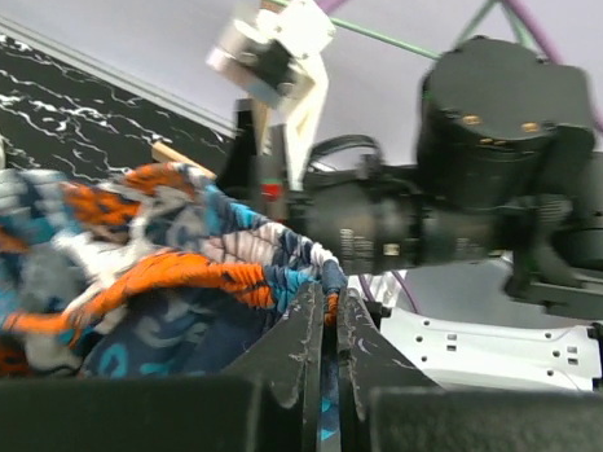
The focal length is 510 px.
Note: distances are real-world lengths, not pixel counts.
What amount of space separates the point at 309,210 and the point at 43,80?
62.6 centimetres

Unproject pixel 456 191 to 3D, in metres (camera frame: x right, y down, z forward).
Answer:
(0.069, -0.016, 0.221)

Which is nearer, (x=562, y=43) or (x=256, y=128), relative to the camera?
(x=256, y=128)

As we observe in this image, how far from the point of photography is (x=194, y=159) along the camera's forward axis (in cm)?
69.7

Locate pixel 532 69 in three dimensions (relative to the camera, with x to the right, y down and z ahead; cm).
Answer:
(9.4, -6.4, 19.9)

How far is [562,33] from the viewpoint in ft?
1.576

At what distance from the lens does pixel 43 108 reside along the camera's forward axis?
693mm

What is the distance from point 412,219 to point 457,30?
377mm

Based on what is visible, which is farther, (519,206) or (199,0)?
(199,0)

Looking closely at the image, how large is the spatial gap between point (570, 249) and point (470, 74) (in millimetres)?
104

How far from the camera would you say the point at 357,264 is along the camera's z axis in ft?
0.831

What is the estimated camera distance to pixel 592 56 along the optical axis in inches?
19.19

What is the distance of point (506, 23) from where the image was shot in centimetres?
49.1

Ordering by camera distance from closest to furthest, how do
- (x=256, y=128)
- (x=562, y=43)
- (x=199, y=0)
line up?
(x=256, y=128) → (x=562, y=43) → (x=199, y=0)

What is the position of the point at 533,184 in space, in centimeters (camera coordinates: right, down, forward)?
(10.4, -1.9, 21.9)

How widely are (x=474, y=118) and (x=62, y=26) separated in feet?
2.458

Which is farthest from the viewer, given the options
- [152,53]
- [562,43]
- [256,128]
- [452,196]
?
[152,53]

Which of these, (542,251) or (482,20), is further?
(482,20)

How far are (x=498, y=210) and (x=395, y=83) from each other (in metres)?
0.429

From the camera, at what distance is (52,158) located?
2.161 ft

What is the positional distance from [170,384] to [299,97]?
0.199 m

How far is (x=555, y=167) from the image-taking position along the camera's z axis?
20.7 cm

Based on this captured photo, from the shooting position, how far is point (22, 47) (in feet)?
2.429
